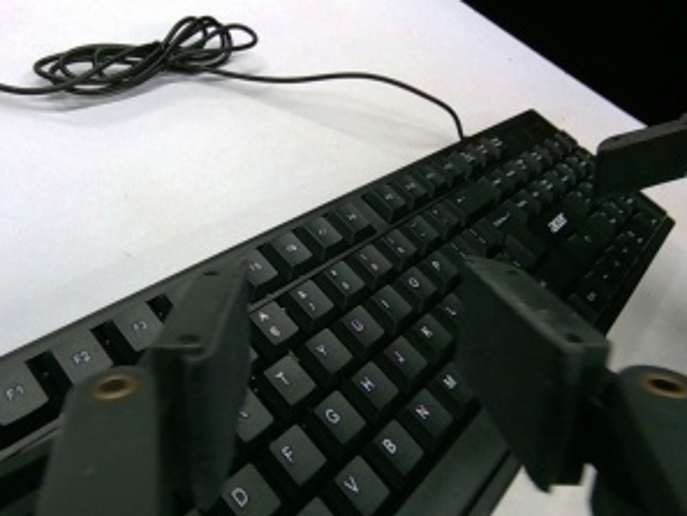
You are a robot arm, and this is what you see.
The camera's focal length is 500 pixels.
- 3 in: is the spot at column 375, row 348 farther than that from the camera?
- Yep
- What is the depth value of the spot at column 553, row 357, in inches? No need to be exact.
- 3 in
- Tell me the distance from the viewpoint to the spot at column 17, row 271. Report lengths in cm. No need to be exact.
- 17 cm
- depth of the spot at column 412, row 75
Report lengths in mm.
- 395 mm
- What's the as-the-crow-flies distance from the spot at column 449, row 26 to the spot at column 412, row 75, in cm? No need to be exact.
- 14 cm
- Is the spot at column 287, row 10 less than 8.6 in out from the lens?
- Nope
